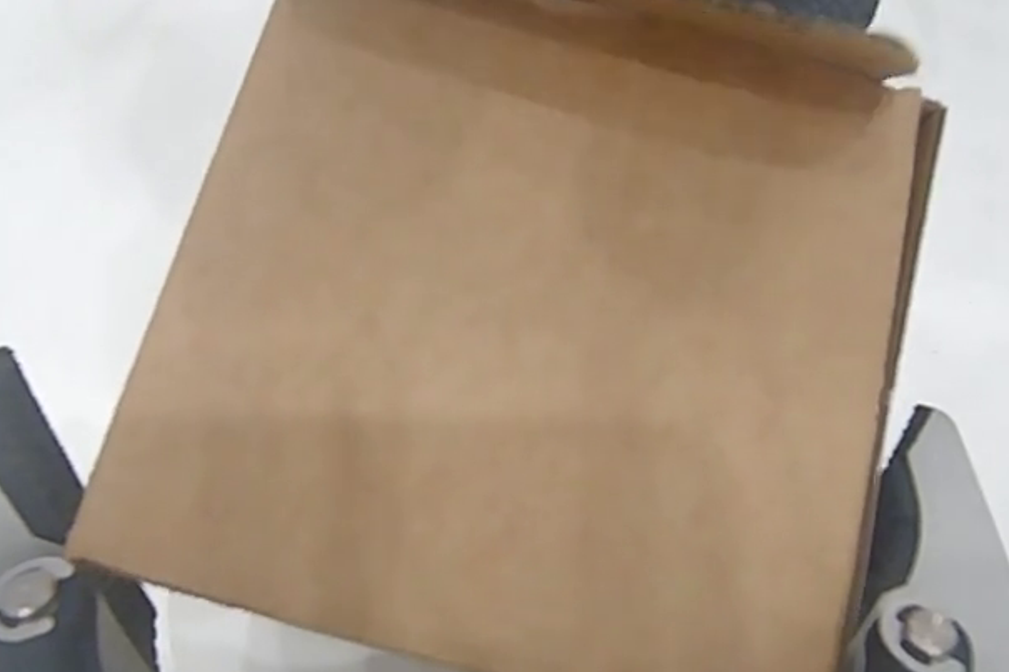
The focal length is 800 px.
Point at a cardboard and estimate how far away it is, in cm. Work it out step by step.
Location: (522, 339)
Opposite edges: (191, 221), (884, 412)
Size in the image = √((884 - 191)² + (412 - 221)²) = 719 px
Real size ≈ 8.4 cm
Distance from the camera = focal length · real size / size in the image = 800 · 8.4 / 719 = 9.3 cm
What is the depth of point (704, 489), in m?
0.089
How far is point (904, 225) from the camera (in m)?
0.102
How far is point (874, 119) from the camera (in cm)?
10.3
